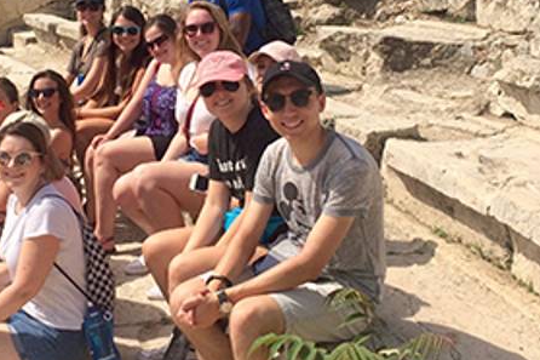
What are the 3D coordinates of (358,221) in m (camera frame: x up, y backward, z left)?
(-0.13, -2.86, -0.29)

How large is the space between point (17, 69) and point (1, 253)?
6096 millimetres

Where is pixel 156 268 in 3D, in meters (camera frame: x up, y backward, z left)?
(-0.36, -3.52, 0.47)

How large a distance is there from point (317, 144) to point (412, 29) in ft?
15.3

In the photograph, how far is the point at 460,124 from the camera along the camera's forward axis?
5.27m

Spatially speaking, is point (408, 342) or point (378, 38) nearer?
point (408, 342)

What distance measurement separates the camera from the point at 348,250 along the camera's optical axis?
2.89 m

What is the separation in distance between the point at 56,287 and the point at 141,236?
1.86 metres

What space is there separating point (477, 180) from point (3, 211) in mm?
2148

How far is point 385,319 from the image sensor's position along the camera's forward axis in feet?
10.4

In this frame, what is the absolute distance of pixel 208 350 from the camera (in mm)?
2969

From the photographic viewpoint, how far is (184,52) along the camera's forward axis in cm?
438

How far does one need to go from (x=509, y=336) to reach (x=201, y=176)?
58.5 inches

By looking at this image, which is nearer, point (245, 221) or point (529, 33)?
point (245, 221)

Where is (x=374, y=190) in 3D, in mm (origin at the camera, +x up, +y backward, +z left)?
(-33, -2825, -333)

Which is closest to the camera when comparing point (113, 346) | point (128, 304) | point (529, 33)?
point (113, 346)

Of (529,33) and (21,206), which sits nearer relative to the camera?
(21,206)

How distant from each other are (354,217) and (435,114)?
295cm

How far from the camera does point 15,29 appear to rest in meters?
11.9

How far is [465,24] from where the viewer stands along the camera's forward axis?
7500mm

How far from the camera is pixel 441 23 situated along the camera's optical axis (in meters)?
7.57

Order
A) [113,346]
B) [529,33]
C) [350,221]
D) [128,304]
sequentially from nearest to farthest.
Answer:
[350,221], [113,346], [128,304], [529,33]

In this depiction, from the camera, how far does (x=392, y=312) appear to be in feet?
10.7
